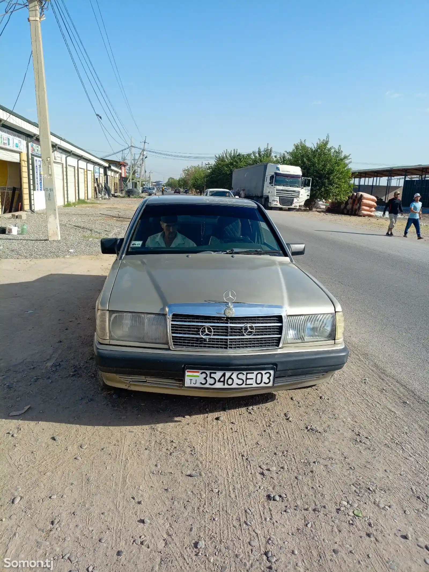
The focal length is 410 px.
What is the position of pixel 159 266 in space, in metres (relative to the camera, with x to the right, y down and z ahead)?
(-0.47, -0.17, 3.50)

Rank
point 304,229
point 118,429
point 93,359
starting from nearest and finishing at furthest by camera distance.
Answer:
point 118,429, point 93,359, point 304,229

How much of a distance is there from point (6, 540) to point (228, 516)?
1.08 meters

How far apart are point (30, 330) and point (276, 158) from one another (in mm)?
55078

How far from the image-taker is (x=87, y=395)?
330 cm

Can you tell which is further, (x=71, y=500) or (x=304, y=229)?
(x=304, y=229)

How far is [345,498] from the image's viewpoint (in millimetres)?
2291

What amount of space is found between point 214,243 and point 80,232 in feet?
37.5

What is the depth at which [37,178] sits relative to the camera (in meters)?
20.8

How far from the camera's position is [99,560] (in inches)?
72.7

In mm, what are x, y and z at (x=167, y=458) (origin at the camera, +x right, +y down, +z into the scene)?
(-297, 1084, 2580)

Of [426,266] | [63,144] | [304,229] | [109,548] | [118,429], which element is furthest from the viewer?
[63,144]

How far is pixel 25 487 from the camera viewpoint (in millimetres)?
2291

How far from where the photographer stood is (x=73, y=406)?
3131mm

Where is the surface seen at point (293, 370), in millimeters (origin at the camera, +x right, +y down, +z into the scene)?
(550, 586, 2857)

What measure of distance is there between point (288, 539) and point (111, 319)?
1693mm

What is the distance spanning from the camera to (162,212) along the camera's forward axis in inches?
171

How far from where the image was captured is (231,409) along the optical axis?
319cm

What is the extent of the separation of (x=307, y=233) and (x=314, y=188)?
25.6m

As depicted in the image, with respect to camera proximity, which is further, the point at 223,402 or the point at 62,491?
the point at 223,402

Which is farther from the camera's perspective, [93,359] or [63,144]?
[63,144]

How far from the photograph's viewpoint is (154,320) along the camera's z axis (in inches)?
110

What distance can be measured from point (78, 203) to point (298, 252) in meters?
31.0
